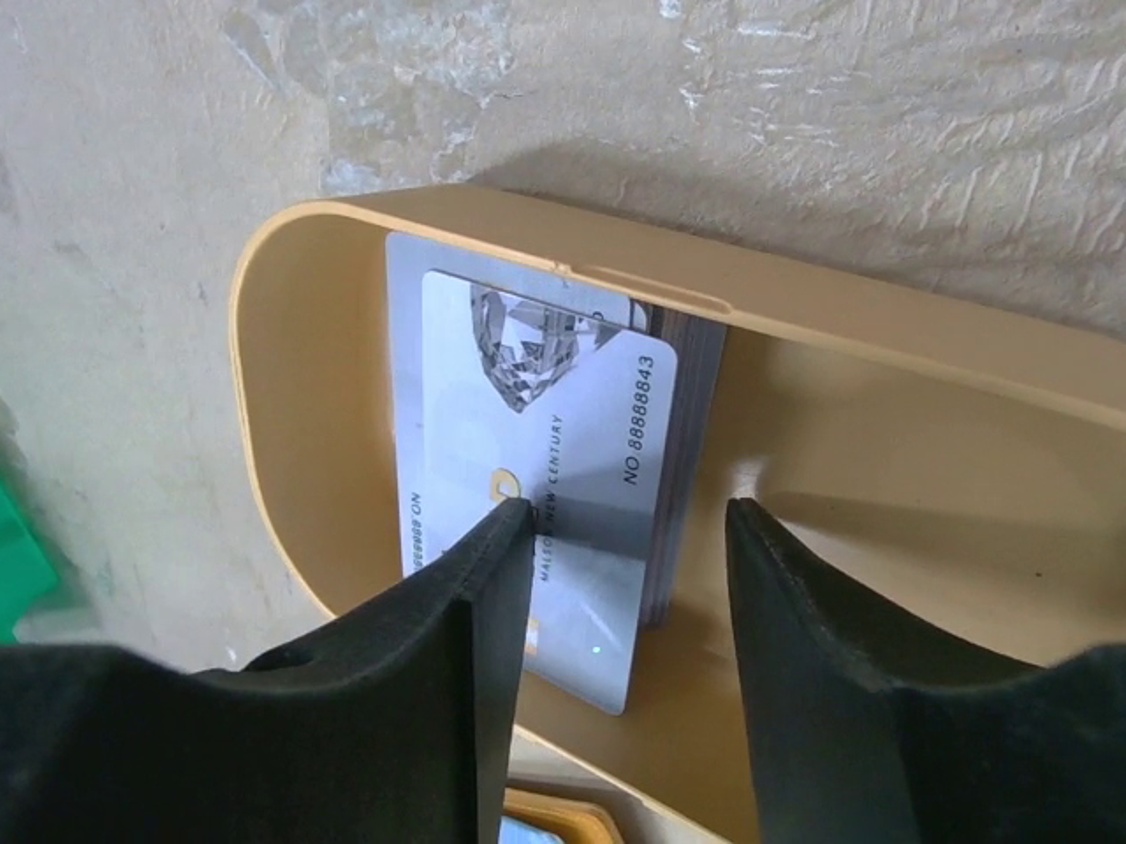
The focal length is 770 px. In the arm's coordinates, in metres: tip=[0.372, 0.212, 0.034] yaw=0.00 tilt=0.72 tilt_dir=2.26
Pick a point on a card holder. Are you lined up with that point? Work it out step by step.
Card holder: at (1014, 473)
Spot straight below the gripper: (628, 512)
Gap right in the picture ≈ 0.066 m
Gap up in the picture ≈ 0.015 m
Picture right, in the arm's axes = (cos(yaw), sin(yaw)) = (cos(0.00), sin(0.00)) = (1.000, 0.000)
Picture up, in the arm's axes = (-sin(yaw), cos(yaw)) = (0.000, 1.000)
Move = gap right * picture right + gap up * picture up = 0.066 * (1.000, 0.000) + 0.015 * (0.000, 1.000) = (0.066, 0.015) m
Goal = tip + move = (0.372, 0.212) + (0.066, 0.015) = (0.438, 0.227) m
Length of the move = sqrt(0.066^2 + 0.015^2) = 0.068 m
Lined up (within 0.02 m)? 0.068 >= 0.02, so no
